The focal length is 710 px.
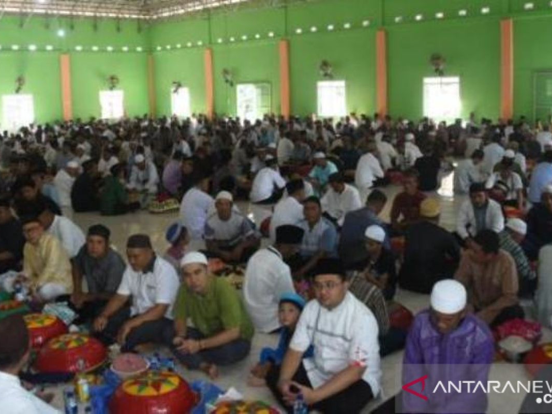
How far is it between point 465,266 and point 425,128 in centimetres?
1368

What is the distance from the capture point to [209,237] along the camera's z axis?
831 centimetres

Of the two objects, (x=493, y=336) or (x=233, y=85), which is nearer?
(x=493, y=336)

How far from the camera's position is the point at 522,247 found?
7.32 metres

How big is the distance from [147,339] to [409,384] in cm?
248

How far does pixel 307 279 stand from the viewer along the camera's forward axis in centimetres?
700

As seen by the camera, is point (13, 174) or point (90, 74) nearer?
point (13, 174)

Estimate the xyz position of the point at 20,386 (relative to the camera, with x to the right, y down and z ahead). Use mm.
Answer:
(-1272, 892, 3508)

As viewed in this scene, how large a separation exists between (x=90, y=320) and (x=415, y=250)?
10.3ft

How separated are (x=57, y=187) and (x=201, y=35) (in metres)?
17.8

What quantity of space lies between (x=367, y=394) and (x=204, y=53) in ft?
84.7

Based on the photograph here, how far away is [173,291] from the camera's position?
18.7 ft

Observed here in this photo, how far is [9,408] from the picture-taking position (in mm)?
3367

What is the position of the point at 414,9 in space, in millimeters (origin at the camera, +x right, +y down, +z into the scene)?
(4132, -5897, 21045)

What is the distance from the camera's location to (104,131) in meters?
20.8

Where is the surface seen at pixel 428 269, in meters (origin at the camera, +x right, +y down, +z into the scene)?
(1.48, 0.61, 6.89)

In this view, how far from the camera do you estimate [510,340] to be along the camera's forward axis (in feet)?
17.6

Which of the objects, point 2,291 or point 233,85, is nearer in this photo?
point 2,291

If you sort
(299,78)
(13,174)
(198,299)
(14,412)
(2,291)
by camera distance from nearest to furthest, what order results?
(14,412), (198,299), (2,291), (13,174), (299,78)

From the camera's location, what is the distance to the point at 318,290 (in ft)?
14.2

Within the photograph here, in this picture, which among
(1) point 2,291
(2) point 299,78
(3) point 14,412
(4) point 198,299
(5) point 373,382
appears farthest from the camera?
(2) point 299,78

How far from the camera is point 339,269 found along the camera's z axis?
4.31 metres

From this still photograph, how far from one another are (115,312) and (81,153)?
929cm
